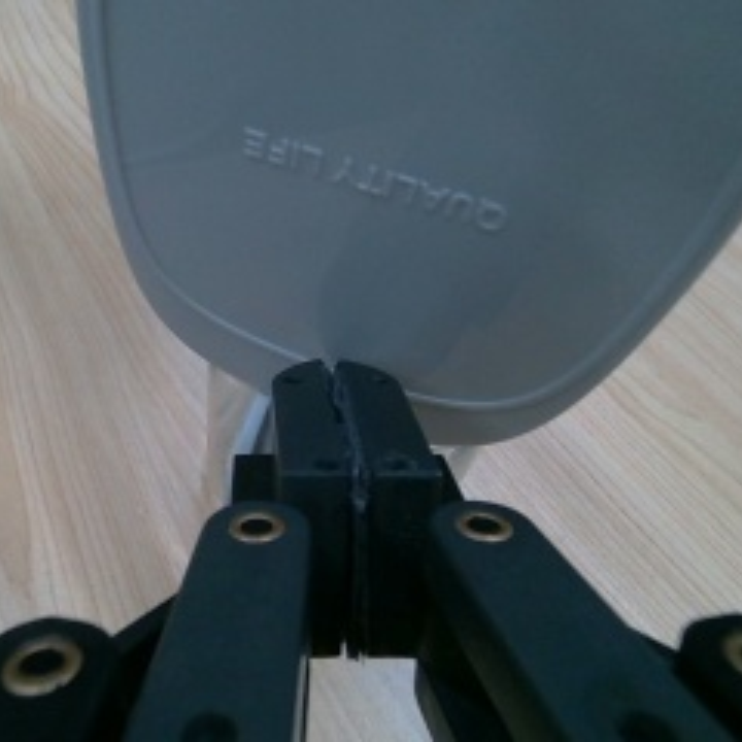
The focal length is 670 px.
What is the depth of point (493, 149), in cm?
7.7
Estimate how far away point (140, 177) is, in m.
0.095
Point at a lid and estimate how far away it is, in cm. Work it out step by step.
Location: (431, 187)
Edges: (119, 222), (734, 222)
Size in pixels = 734 - 119 = 615 px
Real size ≈ 7.9 cm
Distance from the camera = focal length * real size / size in pixels = 670 * 7.9 / 615 = 8.6 cm
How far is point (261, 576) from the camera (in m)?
0.064
